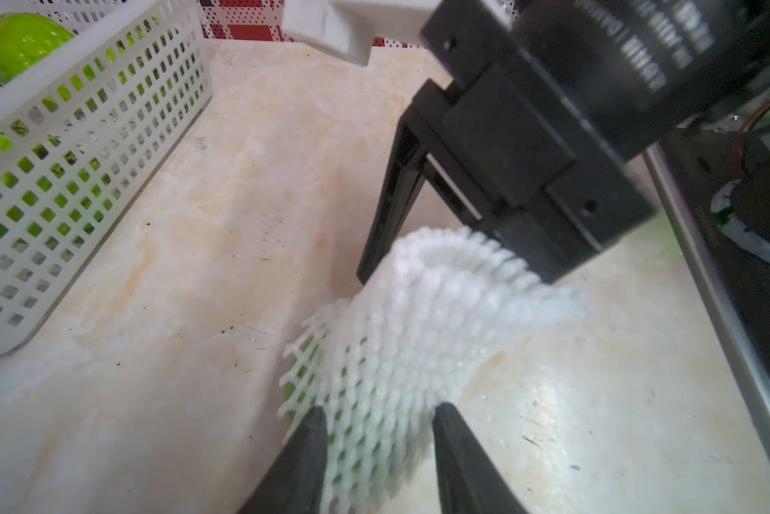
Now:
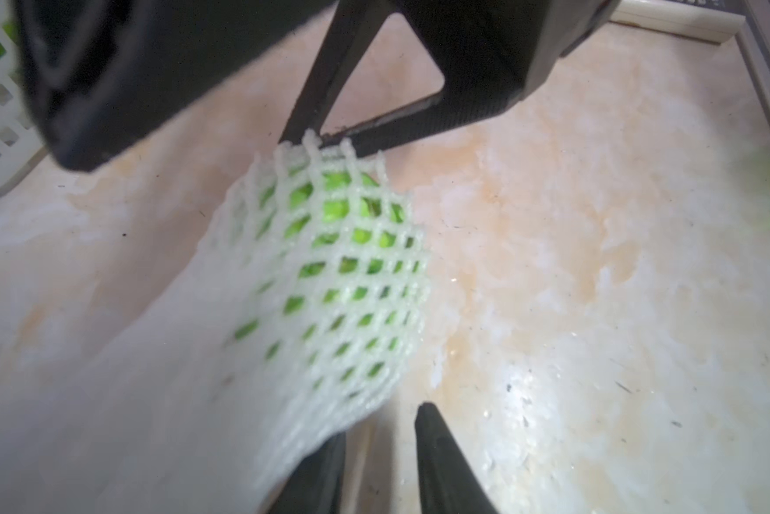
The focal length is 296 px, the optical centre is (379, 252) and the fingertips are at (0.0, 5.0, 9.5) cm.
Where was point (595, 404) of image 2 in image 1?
[504, 458]
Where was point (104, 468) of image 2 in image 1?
out of view
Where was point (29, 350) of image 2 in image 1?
[44, 477]
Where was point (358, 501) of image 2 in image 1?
out of view
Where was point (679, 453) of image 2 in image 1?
[581, 494]
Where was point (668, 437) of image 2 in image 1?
[569, 481]
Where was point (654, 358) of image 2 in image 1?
[555, 408]
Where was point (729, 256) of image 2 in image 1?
[619, 302]
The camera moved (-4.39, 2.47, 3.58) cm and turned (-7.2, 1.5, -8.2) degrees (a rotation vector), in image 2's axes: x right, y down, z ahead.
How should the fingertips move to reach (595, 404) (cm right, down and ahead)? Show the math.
Match in image 1: (504, 458)
Lens distortion: small
Without the rotation = (504, 458) rotated by (7.2, -1.5, 8.2) degrees = (460, 419)
Shift in x = 460 - 595 = -135 px
Pixels from centre = 460 - 379 = 81 px
Depth = (focal length * move right - pixels from centre * move ahead) / shift = (296 * (-4.39) - 81 * 3.58) / (-135) = (-1299.44 - 289.98) / (-135) = -1589.42 / (-135) = 11.8 cm
Right of the camera ≈ 8.6 cm
Down from the camera ≈ 5.7 cm
Offset = (right, down, depth) - fingertips = (8.6, 5.7, 11.8) - (0.0, 5.0, 9.5) = (8.6, 0.7, 2.3) cm
If I closed now, would that point be between the fingertips? no
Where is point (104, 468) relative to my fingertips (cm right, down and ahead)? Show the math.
Match in image 1: out of view, so can't triangulate
Depth by eye ≈ 10.2 cm
Right of the camera ≈ -9.5 cm
Down from the camera ≈ 7.0 cm
Offset = (right, down, depth) - fingertips = (-9.5, 7.0, 10.2) - (0.0, 5.0, 9.5) = (-9.5, 2.0, 0.7) cm
If I closed now, would that point be between the fingertips? no
